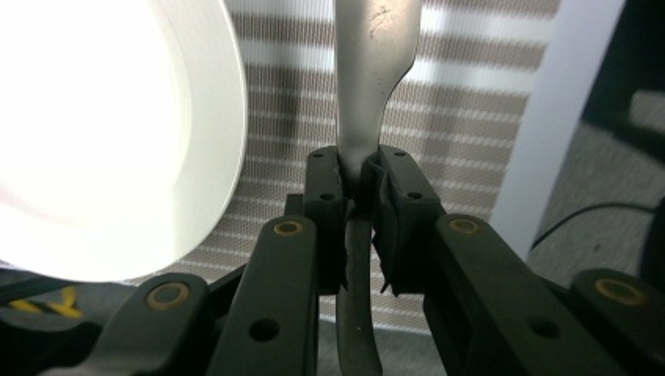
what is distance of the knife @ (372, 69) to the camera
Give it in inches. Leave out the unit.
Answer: 3.6
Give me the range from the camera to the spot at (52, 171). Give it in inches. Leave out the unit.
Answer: 8.0
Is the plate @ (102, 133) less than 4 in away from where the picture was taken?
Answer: no
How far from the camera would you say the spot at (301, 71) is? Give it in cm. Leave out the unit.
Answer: 17.7
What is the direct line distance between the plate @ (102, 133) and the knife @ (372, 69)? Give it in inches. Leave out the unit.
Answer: 7.1
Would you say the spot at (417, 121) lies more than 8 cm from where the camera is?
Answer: yes
